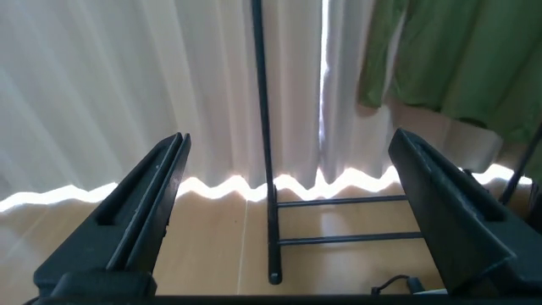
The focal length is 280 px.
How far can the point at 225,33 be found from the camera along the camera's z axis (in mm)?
817

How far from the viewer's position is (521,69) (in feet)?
1.885

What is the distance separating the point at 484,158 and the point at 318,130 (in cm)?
64.7

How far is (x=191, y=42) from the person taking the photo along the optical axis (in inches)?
32.00

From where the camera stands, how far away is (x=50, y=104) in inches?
38.53

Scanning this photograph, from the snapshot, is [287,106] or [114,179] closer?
[287,106]

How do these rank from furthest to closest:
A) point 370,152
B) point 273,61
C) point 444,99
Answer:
1. point 370,152
2. point 273,61
3. point 444,99

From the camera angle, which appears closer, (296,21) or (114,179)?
(296,21)

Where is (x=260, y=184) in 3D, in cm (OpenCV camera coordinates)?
(-3.0, 13.5, 113.4)

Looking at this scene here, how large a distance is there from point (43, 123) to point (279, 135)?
0.875 metres

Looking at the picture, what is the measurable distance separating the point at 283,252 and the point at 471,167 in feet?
2.609

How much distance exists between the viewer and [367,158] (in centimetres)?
107.0

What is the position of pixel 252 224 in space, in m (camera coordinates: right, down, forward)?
(-0.056, 0.269, 1.027)

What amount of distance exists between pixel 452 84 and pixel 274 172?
67.5 cm

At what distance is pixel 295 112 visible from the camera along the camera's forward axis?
959mm

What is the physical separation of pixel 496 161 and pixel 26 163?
6.042 ft

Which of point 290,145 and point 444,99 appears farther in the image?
point 290,145

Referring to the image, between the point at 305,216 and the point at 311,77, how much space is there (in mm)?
496

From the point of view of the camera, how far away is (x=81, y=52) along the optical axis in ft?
2.825

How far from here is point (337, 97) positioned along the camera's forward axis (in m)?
0.899

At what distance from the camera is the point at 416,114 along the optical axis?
0.935 m

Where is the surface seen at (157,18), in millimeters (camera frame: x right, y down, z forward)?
(-315, -381, 800)

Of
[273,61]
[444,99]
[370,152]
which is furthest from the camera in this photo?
[370,152]
